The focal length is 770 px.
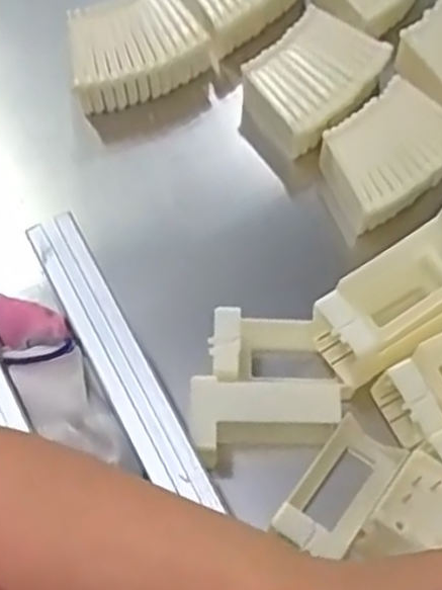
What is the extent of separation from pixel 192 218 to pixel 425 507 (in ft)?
1.346

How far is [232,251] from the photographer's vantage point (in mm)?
792

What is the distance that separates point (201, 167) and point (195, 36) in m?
0.112

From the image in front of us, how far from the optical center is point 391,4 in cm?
67.7

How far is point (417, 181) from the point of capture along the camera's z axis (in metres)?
0.597

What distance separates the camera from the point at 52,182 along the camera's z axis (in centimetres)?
72.3

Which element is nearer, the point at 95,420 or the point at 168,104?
the point at 95,420

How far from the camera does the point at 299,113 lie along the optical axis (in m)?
0.639

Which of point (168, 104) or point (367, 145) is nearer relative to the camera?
point (367, 145)

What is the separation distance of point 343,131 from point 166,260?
0.815ft

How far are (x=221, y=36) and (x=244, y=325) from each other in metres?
0.263

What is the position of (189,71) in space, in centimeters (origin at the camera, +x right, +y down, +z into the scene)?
(-2.5, -18.3, 68.0)

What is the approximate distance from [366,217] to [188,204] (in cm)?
21.9

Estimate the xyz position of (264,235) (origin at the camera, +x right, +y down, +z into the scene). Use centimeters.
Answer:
(4.4, -5.7, 78.4)

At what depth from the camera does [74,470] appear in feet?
1.131

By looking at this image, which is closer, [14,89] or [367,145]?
[367,145]

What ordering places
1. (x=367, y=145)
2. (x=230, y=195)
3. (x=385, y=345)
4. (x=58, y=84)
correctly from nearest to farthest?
(x=385, y=345), (x=367, y=145), (x=58, y=84), (x=230, y=195)

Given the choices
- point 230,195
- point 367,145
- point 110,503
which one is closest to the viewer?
point 110,503

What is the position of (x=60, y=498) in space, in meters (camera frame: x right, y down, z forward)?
(-0.070, 0.089, 0.330)

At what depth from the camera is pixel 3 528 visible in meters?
0.318

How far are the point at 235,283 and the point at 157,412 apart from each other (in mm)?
399

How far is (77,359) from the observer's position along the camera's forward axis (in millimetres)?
430

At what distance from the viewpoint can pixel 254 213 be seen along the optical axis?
76.6 centimetres
